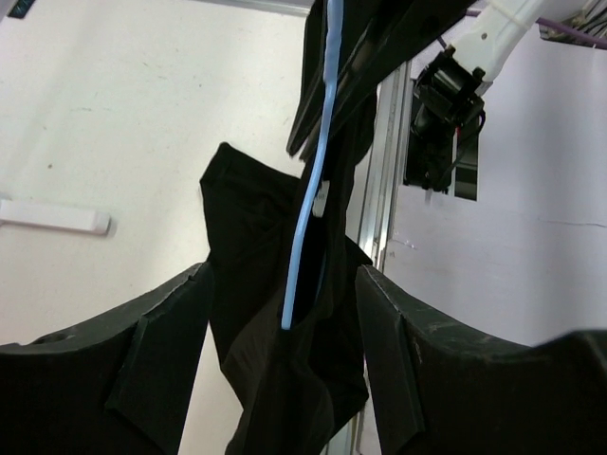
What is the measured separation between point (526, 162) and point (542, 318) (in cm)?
24.7

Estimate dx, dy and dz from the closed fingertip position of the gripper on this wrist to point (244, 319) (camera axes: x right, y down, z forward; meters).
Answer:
(-0.063, 0.100, 0.338)

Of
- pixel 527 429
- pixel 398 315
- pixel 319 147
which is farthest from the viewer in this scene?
pixel 319 147

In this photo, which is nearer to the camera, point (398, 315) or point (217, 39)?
point (398, 315)

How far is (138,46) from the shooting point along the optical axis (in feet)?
2.14

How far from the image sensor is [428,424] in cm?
6.9

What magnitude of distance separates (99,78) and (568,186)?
78.7cm

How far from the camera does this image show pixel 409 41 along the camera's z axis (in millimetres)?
148

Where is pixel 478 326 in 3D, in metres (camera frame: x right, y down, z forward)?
(0.243, 0.128, 0.494)

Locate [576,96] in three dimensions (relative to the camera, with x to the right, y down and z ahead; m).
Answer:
(0.479, -0.231, 0.631)

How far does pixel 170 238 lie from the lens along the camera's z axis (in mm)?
530

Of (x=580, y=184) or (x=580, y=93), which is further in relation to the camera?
(x=580, y=93)

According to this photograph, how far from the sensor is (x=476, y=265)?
0.53m

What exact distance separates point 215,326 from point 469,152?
1.541ft

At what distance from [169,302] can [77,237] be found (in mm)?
508

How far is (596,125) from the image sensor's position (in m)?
0.61

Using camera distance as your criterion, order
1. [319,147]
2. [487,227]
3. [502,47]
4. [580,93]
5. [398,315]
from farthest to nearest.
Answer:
[580,93]
[487,227]
[502,47]
[319,147]
[398,315]

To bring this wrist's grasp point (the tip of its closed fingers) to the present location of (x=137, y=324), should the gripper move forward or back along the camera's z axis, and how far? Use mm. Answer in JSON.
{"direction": "back", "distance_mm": 64}

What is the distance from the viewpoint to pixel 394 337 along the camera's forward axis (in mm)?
89

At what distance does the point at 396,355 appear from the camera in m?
0.09

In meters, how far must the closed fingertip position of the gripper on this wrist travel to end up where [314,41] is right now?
0.12

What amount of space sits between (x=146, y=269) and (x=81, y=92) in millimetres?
340

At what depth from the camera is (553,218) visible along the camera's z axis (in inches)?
21.94

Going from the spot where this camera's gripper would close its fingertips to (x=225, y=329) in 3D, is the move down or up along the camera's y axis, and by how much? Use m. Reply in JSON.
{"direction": "down", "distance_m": 0.111}

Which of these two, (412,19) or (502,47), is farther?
(502,47)

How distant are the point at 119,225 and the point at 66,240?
7.4 cm

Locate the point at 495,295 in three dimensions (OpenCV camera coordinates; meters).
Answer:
(0.275, 0.089, 0.511)
